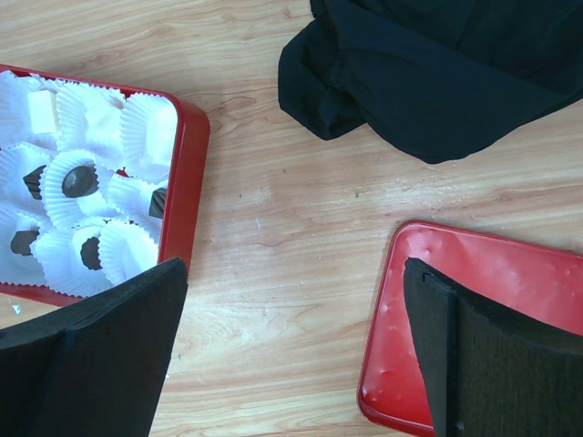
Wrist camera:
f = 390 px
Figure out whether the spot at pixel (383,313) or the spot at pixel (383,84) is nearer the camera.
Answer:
The nearer one is the spot at pixel (383,84).
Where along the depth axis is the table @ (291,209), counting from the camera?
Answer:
Roughly 34.9 centimeters.
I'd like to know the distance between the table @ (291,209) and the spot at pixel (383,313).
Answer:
12.4 centimeters
